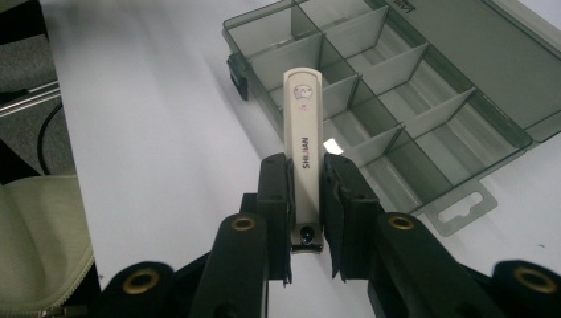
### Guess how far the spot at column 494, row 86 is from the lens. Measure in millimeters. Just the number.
243

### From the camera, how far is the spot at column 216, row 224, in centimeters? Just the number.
19.9

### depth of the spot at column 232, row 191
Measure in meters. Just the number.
0.209

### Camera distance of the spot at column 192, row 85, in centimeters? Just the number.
25.3

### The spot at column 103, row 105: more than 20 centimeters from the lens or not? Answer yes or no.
yes

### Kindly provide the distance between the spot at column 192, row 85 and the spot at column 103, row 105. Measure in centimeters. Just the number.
7.8

